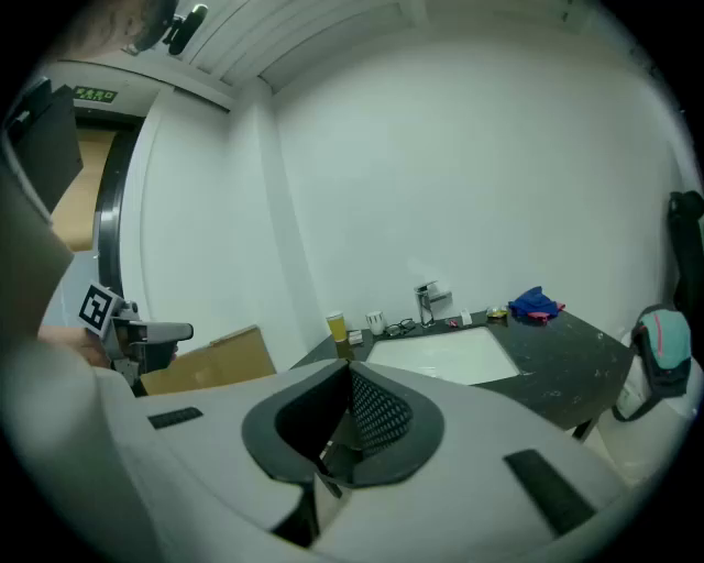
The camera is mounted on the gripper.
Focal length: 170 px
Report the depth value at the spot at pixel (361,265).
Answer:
0.798 m.
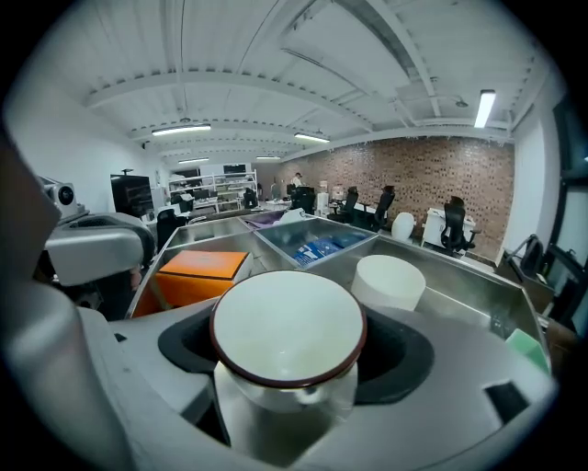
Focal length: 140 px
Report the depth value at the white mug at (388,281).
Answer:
0.132 m.
